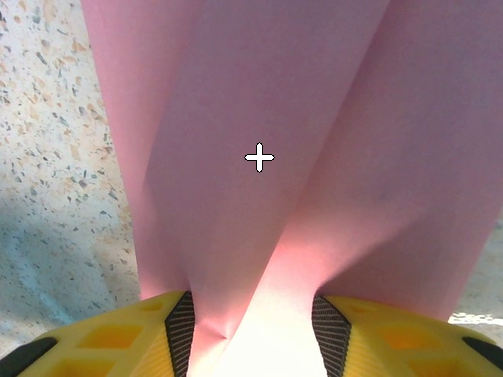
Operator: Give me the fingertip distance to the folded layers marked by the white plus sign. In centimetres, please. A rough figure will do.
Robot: About 5 centimeters.
